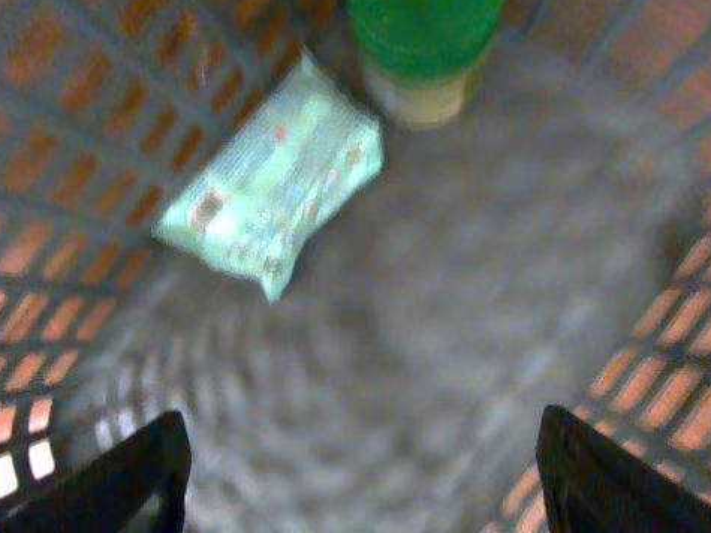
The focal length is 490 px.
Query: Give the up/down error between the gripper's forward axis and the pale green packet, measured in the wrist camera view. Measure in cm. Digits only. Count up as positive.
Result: 0.9
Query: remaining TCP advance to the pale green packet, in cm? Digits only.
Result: 18.0
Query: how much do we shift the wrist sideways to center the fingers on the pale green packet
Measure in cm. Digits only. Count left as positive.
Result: 3.6
